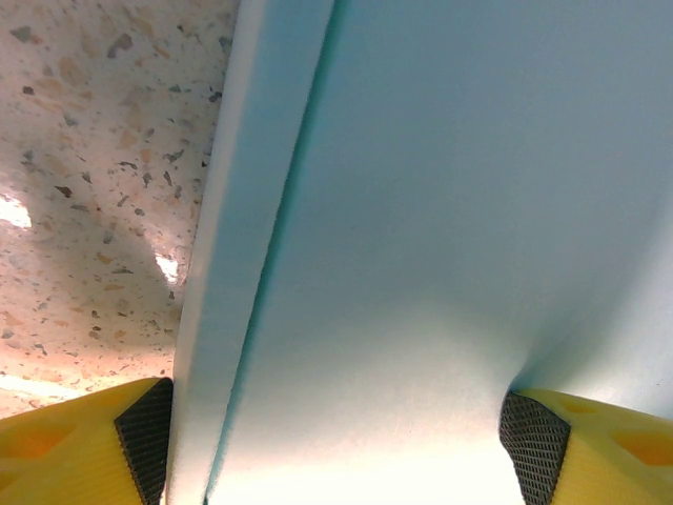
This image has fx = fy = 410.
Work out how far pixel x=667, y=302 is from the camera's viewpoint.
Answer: 9.2 centimeters.
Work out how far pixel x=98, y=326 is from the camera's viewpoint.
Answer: 9.5 centimeters.
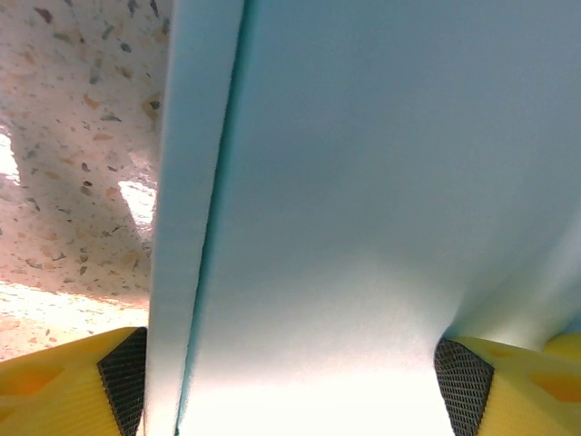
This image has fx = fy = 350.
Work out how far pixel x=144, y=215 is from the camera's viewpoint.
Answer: 9.0 centimeters.
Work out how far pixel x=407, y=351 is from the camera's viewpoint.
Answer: 8.7 centimeters.
